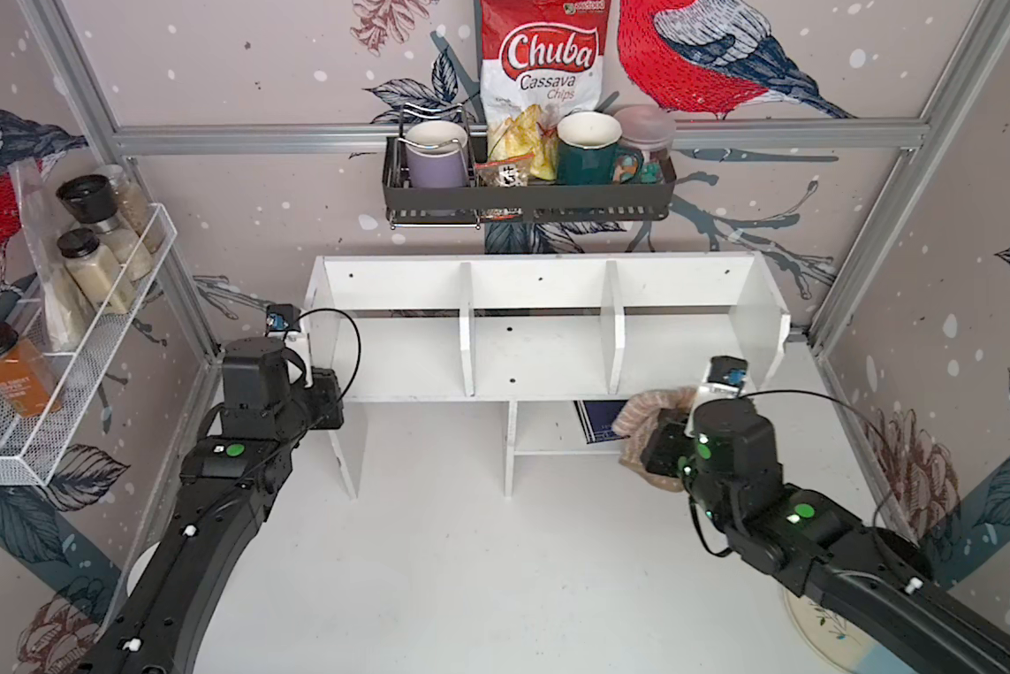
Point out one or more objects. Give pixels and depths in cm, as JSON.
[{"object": "clear plastic bag", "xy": [67, 316], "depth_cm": 71.6}, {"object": "orange spice jar", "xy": [21, 374], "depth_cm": 67.4}, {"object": "white wire spice rack", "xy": [7, 441], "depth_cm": 69.8}, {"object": "lilac mug", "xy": [437, 149], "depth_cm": 80.5}, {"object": "green mug", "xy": [589, 149], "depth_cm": 81.6}, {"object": "yellow snack packet", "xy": [523, 145], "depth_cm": 86.1}]
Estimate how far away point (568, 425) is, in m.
0.95
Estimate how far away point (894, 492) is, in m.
1.06
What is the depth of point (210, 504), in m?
0.53
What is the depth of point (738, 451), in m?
0.57
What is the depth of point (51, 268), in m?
0.73
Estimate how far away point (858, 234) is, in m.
1.10
